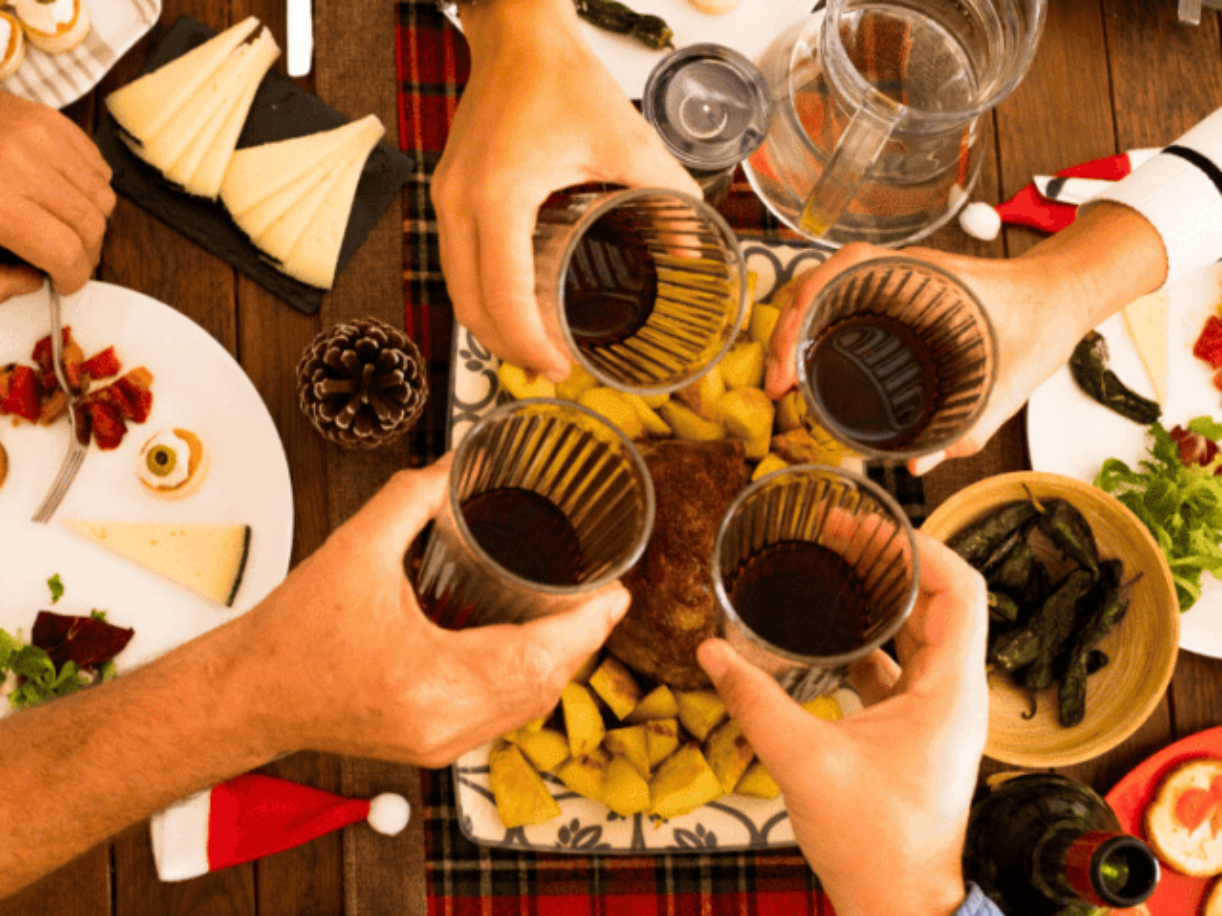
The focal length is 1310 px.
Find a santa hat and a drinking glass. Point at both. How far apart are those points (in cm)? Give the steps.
Santa hat: pixel (259, 823), depth: about 64.3 cm
Drinking glass: pixel (534, 515), depth: about 56.6 cm
Offset in the image plane: about 20.8 cm
Depth offset = 64.3 - 56.6 = 7.7 cm
Distance = sqrt(offset in the image plane^2 + depth offset^2) = sqrt(20.8^2 + 7.7^2) = 22.2 cm
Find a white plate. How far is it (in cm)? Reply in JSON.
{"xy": [2, 524], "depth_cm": 65.8}
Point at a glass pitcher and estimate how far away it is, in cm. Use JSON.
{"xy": [899, 73], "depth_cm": 67.2}
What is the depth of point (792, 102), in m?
0.666
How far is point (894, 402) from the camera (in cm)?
58.9
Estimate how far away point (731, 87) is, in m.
0.667
